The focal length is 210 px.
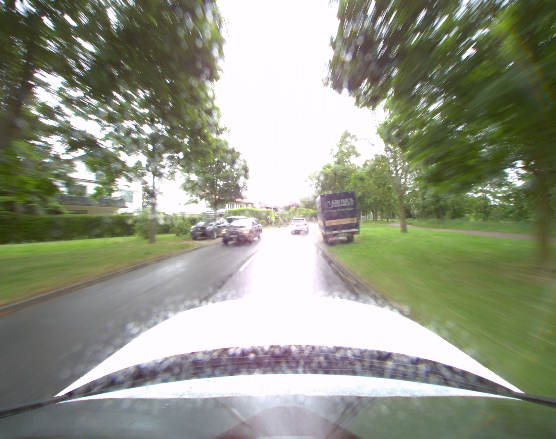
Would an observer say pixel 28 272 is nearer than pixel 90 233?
Yes

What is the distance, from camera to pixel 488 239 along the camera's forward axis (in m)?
9.42

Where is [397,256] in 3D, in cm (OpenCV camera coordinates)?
(387, 126, 694)

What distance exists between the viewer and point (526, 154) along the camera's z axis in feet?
10.1

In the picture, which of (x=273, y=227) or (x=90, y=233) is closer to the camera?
(x=90, y=233)

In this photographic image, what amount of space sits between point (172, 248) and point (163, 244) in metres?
2.50

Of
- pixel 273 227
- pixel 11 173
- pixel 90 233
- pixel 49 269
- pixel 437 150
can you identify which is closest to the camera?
pixel 437 150

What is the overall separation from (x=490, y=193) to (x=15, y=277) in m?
50.3

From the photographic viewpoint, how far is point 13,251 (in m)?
9.02

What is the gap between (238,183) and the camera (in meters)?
20.2

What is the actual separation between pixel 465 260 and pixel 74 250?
48.1 ft

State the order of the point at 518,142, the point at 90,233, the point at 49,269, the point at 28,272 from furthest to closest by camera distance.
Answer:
1. the point at 90,233
2. the point at 49,269
3. the point at 28,272
4. the point at 518,142

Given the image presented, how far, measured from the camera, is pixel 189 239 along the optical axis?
1549 centimetres

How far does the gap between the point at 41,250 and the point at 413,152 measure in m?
14.4

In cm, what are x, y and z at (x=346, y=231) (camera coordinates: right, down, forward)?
(339, 70, 1093)

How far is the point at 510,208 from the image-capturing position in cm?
3112

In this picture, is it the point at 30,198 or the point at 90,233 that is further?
the point at 90,233

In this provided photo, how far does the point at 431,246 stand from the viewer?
781 centimetres

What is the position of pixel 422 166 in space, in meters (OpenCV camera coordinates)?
(3.45, -1.26, 5.12)

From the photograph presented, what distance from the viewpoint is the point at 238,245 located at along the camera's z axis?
40.1 ft

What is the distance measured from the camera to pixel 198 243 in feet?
40.0

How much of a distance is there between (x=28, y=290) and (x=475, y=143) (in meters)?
10.1

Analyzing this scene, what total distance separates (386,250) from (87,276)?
935 cm
